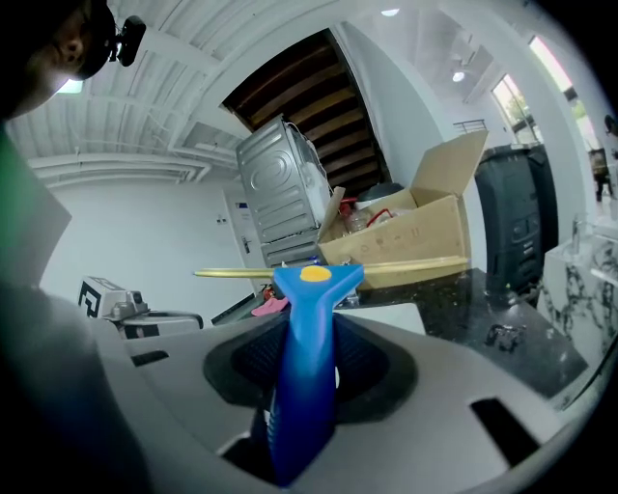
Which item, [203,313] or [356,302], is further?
[203,313]

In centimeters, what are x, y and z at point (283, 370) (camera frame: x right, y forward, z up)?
(-1.7, 7.8, -8.4)

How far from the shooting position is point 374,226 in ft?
1.548

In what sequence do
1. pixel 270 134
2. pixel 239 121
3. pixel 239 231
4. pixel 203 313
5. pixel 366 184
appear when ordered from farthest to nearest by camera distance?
pixel 239 231 > pixel 366 184 > pixel 203 313 > pixel 239 121 > pixel 270 134

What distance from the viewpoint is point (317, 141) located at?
159.8 cm

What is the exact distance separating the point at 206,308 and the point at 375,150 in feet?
10.488

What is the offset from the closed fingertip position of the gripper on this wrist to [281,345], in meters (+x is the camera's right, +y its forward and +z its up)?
(-0.013, -0.018, -0.018)

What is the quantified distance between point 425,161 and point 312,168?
2.335 feet

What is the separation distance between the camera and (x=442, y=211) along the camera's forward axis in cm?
35.6

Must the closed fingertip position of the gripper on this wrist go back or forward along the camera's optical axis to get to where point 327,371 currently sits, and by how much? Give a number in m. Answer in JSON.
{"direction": "back", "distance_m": 0.029}

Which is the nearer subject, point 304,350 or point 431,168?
point 304,350

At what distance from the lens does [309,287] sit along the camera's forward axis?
0.367 feet

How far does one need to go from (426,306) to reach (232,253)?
8.503ft

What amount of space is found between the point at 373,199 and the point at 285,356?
1.356 metres

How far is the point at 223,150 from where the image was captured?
1.669 metres

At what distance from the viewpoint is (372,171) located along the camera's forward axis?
6.480ft

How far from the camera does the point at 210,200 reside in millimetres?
2140

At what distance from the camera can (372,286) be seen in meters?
0.552

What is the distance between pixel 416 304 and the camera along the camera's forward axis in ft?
1.188

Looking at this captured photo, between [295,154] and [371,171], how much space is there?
1.612 m

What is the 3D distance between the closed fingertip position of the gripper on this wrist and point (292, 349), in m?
0.028

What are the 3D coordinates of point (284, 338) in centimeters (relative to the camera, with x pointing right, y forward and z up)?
(-1.8, 9.2, -6.7)

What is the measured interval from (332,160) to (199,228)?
223.4 centimetres

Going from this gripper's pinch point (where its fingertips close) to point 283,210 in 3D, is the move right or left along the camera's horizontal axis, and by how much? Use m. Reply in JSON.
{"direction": "left", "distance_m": 0.164}

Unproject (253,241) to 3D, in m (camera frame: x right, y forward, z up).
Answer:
(-1.123, 2.795, 0.049)

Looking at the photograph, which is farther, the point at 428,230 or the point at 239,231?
the point at 239,231

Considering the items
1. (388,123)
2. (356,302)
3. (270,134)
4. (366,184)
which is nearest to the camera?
(356,302)
